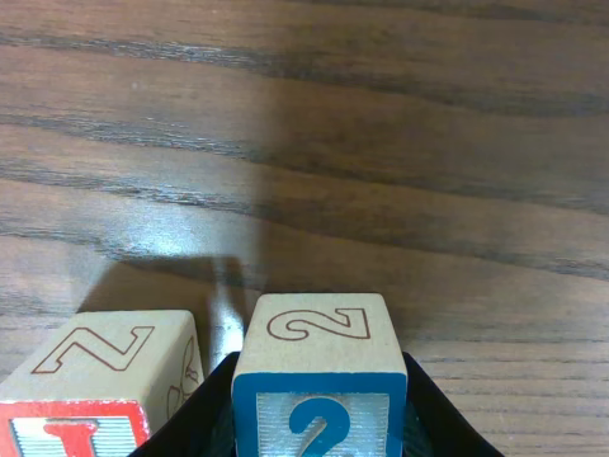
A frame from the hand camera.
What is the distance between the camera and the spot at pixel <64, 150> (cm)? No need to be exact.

That's 9 cm.

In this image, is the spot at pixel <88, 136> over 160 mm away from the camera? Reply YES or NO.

NO

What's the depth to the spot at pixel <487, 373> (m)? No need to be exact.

That's 0.10 m.

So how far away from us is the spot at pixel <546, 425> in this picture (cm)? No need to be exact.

Somewhere near 11 cm.

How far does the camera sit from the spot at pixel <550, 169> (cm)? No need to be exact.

The depth is 9 cm.

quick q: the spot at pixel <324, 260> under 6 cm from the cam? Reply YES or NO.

NO

